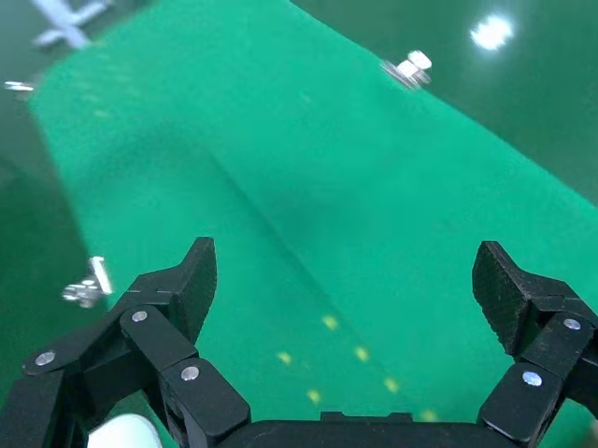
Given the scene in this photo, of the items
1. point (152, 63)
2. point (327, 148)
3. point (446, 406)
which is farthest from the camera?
point (152, 63)

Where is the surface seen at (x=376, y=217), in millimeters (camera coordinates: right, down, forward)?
(105, -8, 549)

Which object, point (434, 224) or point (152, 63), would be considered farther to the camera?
point (152, 63)

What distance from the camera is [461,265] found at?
48.0 centimetres

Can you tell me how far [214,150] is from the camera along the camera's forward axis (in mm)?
715

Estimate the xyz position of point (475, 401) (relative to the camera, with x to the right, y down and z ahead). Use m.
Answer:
(0.184, 0.186, 0.411)

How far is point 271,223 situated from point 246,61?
37.3 centimetres

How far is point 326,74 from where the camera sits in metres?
0.707

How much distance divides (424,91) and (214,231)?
1.274 feet

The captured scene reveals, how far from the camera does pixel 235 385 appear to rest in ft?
1.692

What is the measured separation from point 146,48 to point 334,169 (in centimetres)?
59.3

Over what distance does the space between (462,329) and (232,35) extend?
0.719 m

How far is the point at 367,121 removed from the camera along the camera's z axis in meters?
0.629

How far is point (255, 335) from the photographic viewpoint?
534 mm

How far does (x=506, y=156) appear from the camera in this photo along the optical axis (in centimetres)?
52.3

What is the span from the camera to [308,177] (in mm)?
619

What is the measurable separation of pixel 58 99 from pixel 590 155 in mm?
1042

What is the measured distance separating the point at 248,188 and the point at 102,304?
0.300 metres

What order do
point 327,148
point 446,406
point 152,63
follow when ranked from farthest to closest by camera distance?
point 152,63
point 327,148
point 446,406

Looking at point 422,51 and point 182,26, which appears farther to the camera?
point 182,26

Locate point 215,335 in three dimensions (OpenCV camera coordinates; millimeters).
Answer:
(-112, 151, 555)

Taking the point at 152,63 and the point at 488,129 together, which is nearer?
the point at 488,129

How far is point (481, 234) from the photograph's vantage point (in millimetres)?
488
